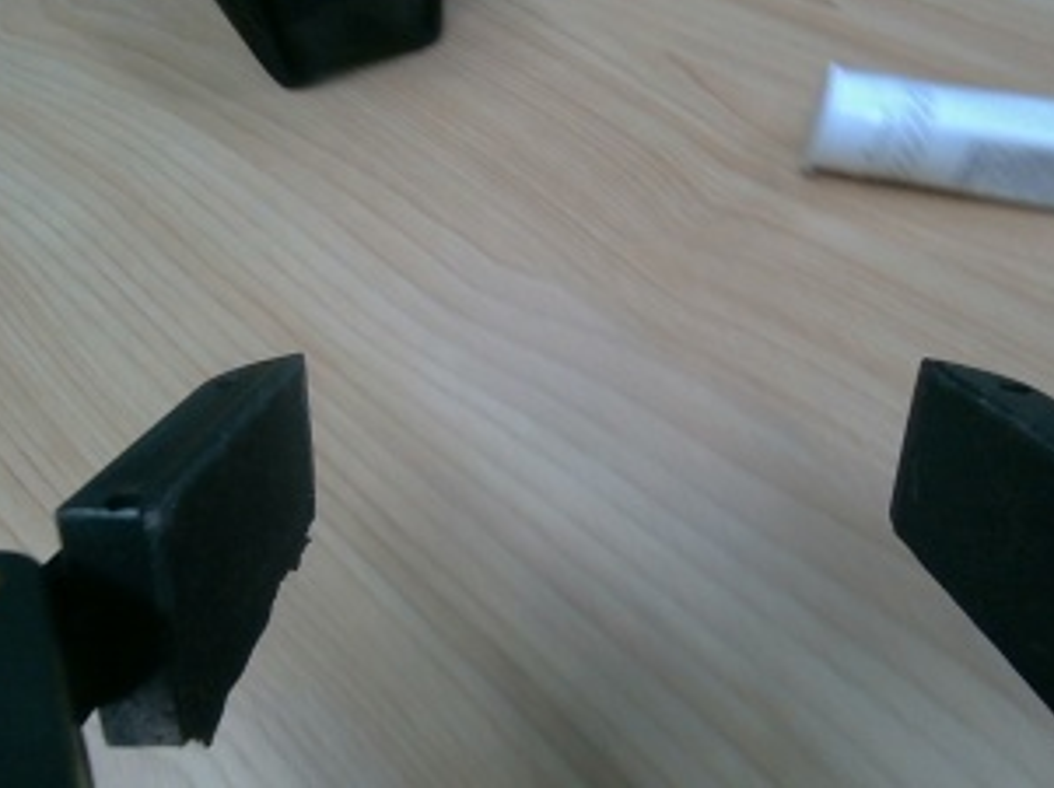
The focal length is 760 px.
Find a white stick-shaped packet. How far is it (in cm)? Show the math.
Position in the image: (1013, 141)
Edge pixels: (1012, 200), (1027, 96)
Size in pixels = √((1027 − 1012)² + (200 − 96)²) = 105 px
Actual size ≈ 2.5 cm
Distance from the camera = focal length × actual size ÷ size in pixels = 760 × 2.5 ÷ 105 = 18.1 cm
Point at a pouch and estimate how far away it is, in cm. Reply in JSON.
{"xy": [320, 1], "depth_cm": 21.6}
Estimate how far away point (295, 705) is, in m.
0.131
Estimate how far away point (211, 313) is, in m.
0.185
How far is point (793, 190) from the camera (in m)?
0.200
